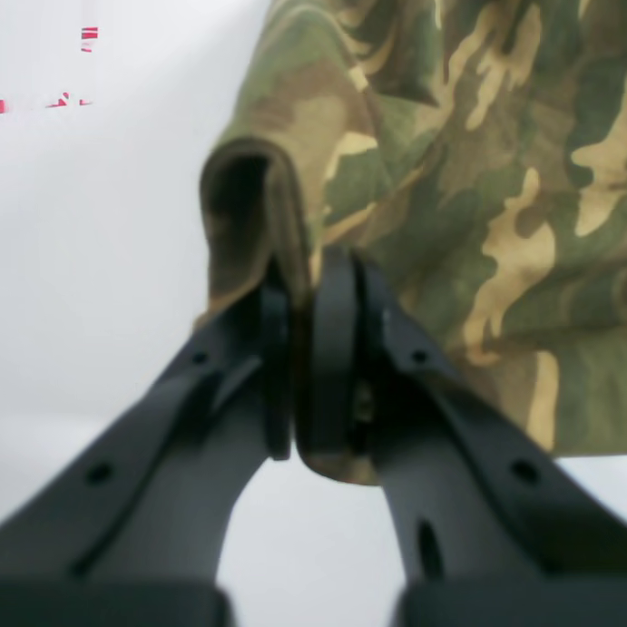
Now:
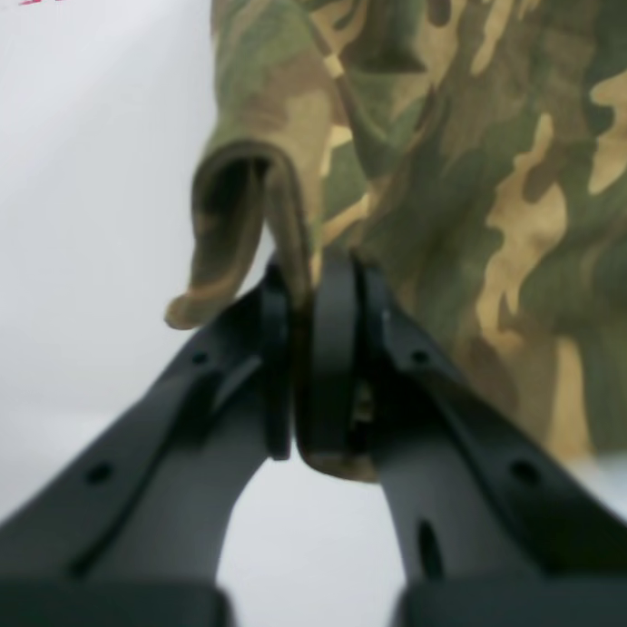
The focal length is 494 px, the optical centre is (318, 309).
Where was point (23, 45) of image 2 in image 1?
[47, 142]
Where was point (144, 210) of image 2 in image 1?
[153, 299]
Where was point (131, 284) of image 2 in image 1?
[138, 367]
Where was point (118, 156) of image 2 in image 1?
[131, 247]
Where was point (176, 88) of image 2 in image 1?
[186, 188]
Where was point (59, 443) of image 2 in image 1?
hidden
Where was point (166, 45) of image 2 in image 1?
[179, 150]
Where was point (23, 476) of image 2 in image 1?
hidden
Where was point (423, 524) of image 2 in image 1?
on the gripper
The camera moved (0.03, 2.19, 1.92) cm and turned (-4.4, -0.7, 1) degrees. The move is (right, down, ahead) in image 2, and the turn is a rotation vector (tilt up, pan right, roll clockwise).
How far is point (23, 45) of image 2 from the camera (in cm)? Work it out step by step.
Match in image 1: (47, 142)
Lens distortion: small
Without the rotation = (47, 142) rotated by (4.4, 0.7, -1) degrees = (44, 105)
Disparity in y = 105 - 45 = 60 px
Pixels from centre = 105 - 309 = -204 px
Depth = (focal length · move down - pixels from centre · move ahead) / disparity = (494 · 2.19 - (-204) · 1.92) / 60 = (1081.86 - (-391.68)) / 60 = 1473.54 / 60 = 24.6 cm
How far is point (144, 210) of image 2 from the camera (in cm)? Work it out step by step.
Match in image 1: (153, 299)
Lens distortion: small
Without the rotation = (153, 299) rotated by (4.4, 0.7, -1) degrees = (159, 264)
Disparity in y = 264 - 210 = 54 px
Pixels from centre = 264 - 309 = -45 px
Depth = (focal length · move down - pixels from centre · move ahead) / disparity = (494 · 2.19 - (-45) · 1.92) / 54 = (1081.86 - (-86.4)) / 54 = 1168.26 / 54 = 21.6 cm
